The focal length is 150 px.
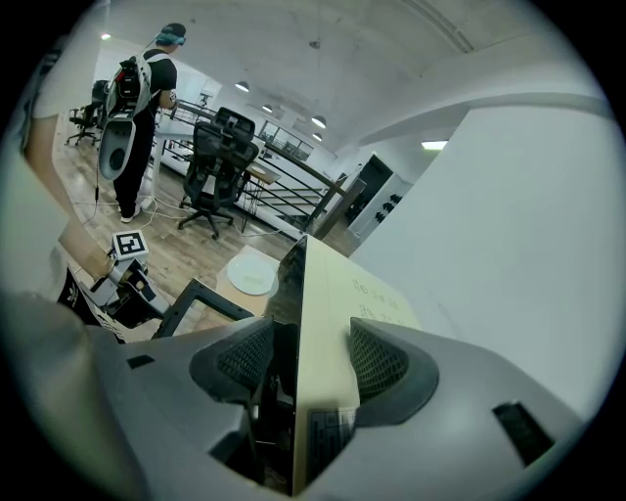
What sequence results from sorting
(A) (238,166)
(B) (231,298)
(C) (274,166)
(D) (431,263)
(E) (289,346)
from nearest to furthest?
1. (E) (289,346)
2. (B) (231,298)
3. (D) (431,263)
4. (A) (238,166)
5. (C) (274,166)

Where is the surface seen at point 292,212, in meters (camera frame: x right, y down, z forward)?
(-0.311, -0.536, 2.312)

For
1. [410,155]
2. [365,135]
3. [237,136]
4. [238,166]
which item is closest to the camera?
[237,136]

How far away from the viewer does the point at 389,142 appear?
9.750 ft

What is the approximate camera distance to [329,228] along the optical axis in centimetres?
214.3

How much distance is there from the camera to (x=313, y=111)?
13.410 feet

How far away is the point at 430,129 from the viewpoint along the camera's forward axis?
0.985 m

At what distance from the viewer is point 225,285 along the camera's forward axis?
346 mm

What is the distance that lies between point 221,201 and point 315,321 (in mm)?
1355

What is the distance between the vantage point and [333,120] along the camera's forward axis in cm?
427.9

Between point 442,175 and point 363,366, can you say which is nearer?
point 363,366

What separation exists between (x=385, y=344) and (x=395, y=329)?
13 millimetres

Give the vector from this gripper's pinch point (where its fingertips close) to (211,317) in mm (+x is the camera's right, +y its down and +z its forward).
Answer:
(-212, 102, 162)

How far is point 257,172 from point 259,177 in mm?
122

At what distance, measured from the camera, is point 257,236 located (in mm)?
1718

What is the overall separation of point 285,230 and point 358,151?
3.019 metres

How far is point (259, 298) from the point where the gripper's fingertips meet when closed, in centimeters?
31.5

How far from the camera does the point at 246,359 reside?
0.209 ft

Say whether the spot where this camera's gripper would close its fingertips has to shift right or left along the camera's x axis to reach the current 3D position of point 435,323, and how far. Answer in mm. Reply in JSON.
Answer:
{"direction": "right", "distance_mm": 409}

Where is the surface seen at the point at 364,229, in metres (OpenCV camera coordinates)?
(1.500, -0.493, 4.134)

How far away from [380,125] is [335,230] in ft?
7.776

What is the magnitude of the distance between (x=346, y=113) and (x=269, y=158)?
393.3cm

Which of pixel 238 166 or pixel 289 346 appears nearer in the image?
pixel 289 346

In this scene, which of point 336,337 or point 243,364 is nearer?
point 243,364

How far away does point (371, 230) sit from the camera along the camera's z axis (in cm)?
381.8

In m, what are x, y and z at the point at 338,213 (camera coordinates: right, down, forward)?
(0.366, -0.452, 2.002)

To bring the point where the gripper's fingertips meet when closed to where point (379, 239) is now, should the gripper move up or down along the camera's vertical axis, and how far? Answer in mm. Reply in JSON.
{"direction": "up", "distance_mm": 96}
